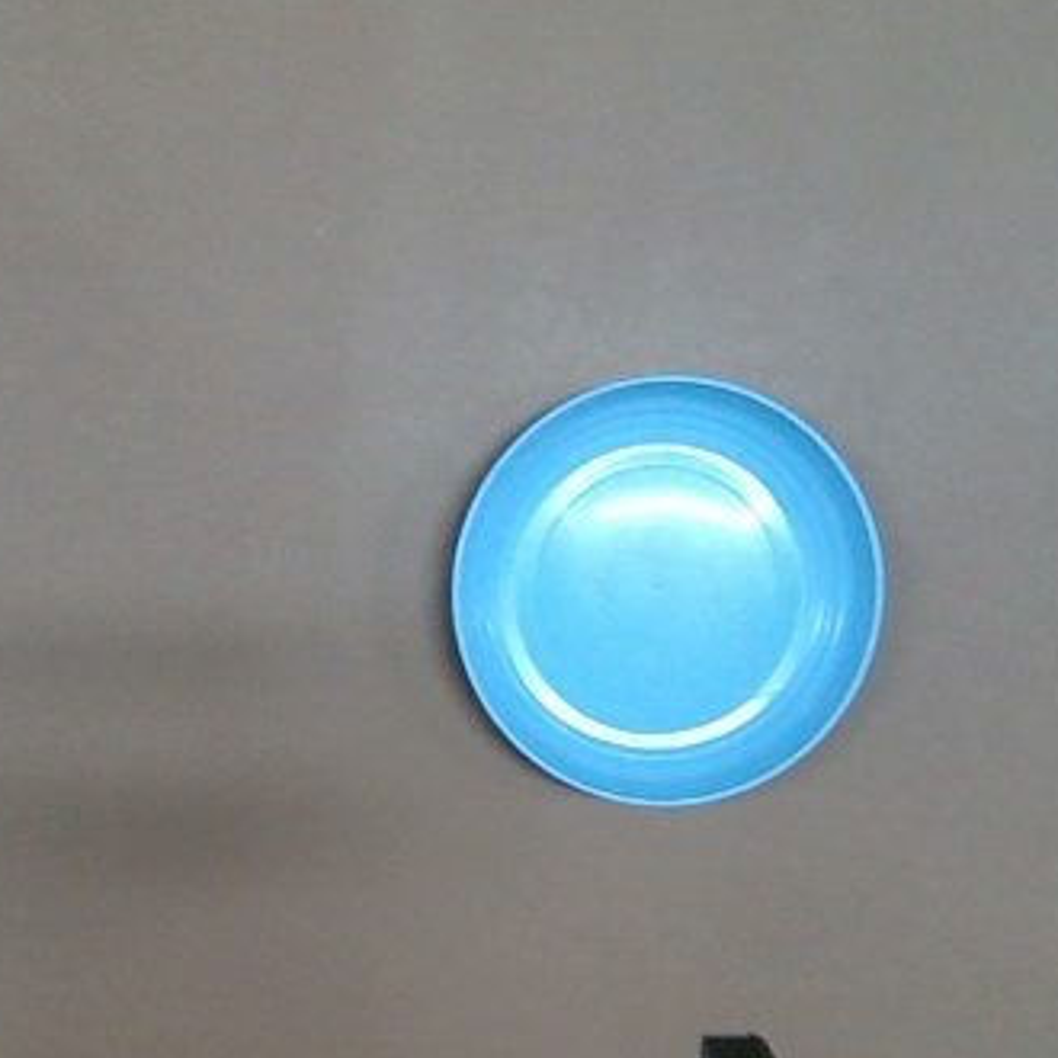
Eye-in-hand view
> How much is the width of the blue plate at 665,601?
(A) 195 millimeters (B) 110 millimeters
A
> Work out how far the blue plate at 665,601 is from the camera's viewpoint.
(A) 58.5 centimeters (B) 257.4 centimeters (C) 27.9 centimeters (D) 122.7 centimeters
A
